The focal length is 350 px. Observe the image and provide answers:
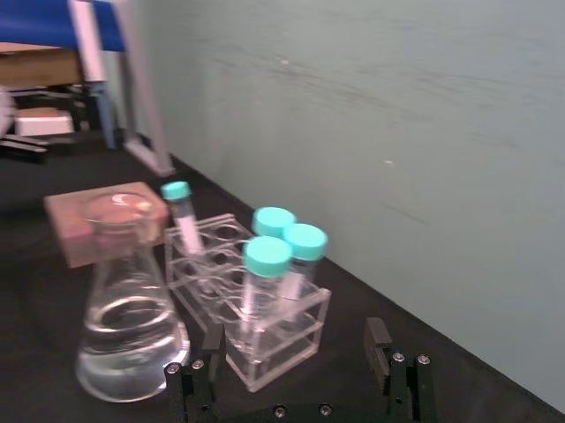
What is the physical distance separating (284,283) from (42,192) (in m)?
0.44

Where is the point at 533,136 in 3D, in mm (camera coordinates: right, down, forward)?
(356, -108, 485)

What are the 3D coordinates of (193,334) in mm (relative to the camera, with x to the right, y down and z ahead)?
(-83, 116, 327)

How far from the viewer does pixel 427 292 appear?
68.5 cm

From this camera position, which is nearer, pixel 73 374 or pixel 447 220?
pixel 73 374

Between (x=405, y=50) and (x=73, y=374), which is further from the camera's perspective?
(x=405, y=50)

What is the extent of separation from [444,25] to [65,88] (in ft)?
5.22

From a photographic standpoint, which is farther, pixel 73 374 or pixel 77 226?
pixel 77 226

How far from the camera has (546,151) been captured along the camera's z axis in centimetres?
47.9

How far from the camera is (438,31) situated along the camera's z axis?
1.778 ft

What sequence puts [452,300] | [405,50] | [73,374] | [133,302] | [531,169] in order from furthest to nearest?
[452,300] → [405,50] → [531,169] → [73,374] → [133,302]

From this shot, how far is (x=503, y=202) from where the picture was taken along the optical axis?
1.762ft

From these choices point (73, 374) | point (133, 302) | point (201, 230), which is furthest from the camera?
point (201, 230)

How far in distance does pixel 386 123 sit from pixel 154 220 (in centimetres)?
45.2

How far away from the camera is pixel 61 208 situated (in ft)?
1.29

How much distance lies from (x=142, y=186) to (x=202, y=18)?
71.9 centimetres

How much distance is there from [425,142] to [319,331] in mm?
426

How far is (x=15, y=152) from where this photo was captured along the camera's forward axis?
1.100 ft

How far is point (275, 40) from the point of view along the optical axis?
2.618 ft

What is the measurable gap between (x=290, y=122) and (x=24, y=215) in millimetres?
565

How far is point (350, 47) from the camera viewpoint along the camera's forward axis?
2.174 ft

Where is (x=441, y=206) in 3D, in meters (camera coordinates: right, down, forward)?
(0.285, -0.010, 0.615)

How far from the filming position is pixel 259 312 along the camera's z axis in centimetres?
26.6
